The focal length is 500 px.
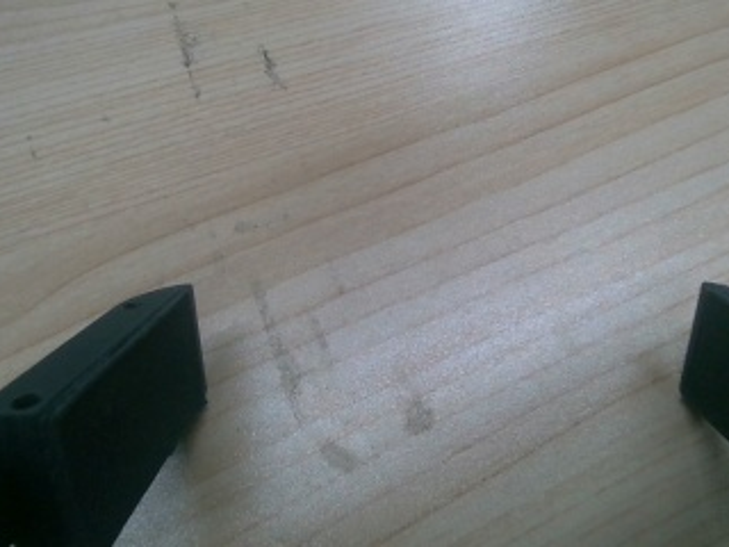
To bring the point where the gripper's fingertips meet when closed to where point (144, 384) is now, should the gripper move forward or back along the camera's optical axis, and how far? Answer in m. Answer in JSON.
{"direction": "back", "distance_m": 0.041}

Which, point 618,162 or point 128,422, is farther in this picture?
point 618,162

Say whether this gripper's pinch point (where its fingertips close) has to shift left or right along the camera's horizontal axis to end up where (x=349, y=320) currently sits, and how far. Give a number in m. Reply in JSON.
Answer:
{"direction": "left", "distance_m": 0.019}

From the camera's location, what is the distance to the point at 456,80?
13.6 centimetres

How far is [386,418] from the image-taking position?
10.1 cm

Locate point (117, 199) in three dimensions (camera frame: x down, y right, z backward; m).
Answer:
(-0.018, -0.061, -0.126)

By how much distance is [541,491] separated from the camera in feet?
0.31

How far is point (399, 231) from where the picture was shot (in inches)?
4.67

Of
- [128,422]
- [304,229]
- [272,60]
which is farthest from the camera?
[272,60]

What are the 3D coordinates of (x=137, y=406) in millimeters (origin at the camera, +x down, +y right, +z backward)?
(18, -31, -70)

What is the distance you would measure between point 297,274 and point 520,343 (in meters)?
0.05

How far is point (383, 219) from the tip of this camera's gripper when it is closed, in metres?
0.02

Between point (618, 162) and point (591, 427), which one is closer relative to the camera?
point (591, 427)

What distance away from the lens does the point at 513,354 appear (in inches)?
4.13

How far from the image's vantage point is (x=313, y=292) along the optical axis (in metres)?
0.11

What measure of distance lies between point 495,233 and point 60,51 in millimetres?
136

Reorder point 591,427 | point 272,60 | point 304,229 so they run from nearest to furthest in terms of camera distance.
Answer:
point 591,427 → point 304,229 → point 272,60

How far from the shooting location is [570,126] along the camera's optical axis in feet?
0.42

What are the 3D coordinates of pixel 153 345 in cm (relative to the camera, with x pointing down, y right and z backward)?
(1.1, -3.1, -7.4)

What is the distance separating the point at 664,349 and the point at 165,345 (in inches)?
3.90

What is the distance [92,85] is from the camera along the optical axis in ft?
0.47

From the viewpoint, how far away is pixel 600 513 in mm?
92

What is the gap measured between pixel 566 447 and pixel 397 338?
41 mm

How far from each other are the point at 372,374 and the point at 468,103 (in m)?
0.08

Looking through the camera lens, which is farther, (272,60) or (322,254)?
(272,60)

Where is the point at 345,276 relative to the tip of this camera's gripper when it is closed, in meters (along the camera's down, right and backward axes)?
(-0.007, -0.020, -0.002)

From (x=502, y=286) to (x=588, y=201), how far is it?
3.3 centimetres
